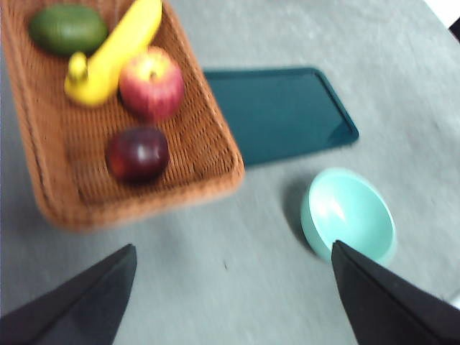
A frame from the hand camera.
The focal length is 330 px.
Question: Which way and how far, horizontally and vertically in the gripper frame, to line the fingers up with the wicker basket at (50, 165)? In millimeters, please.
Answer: 162 millimeters left, 24 millimeters down

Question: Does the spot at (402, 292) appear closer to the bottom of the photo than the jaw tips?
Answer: Yes

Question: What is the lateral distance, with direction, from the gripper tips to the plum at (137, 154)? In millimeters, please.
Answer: 96 millimeters left

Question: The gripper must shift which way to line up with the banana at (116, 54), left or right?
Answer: Left

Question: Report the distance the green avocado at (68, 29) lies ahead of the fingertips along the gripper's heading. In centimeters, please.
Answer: 29.6 centimeters

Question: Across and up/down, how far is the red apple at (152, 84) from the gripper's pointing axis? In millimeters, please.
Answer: 90 millimeters left, 37 millimeters up

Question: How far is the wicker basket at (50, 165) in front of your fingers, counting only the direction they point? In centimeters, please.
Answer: 16.6 centimeters

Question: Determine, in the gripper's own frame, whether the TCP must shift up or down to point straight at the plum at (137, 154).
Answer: Down

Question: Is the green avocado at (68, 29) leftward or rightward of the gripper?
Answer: Left

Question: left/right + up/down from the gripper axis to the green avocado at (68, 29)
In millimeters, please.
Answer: 188 millimeters left, 93 millimeters up

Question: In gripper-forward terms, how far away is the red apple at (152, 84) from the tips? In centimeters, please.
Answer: 25.6 centimeters

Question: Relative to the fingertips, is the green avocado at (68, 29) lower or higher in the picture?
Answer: Higher

